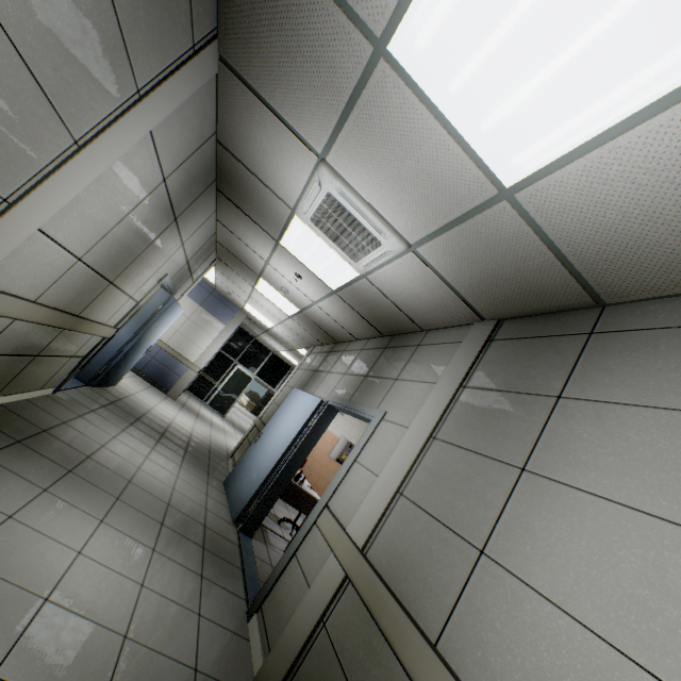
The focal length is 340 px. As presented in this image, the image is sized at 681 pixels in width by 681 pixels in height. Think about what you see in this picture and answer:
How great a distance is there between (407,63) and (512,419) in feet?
6.84

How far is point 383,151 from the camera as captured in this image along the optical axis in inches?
87.6

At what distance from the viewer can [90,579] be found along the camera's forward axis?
225cm

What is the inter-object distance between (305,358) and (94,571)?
6.23 metres

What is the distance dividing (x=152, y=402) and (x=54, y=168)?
6954 millimetres

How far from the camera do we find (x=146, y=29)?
179 cm

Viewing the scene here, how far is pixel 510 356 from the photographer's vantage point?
2.58m

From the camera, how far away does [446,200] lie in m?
2.24

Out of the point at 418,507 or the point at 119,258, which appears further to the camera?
the point at 119,258

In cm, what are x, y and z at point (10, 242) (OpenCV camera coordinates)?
(-194, -58, 200)

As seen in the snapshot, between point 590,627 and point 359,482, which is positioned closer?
point 590,627

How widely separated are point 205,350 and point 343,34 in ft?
31.5

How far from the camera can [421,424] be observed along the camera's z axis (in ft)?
9.30

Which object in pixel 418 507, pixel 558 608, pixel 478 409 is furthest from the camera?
pixel 478 409

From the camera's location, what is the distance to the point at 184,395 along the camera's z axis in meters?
12.0

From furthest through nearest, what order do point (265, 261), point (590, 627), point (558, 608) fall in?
point (265, 261)
point (558, 608)
point (590, 627)

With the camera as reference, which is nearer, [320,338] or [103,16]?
[103,16]

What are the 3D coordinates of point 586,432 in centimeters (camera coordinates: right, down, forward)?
(126, 47, 174)

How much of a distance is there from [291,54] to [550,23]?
56.6 inches

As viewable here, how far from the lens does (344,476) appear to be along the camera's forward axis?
3.29 meters

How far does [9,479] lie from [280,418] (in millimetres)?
3593

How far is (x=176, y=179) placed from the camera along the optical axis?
3.26m

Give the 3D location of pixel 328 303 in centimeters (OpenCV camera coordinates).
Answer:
(-19, -57, 531)
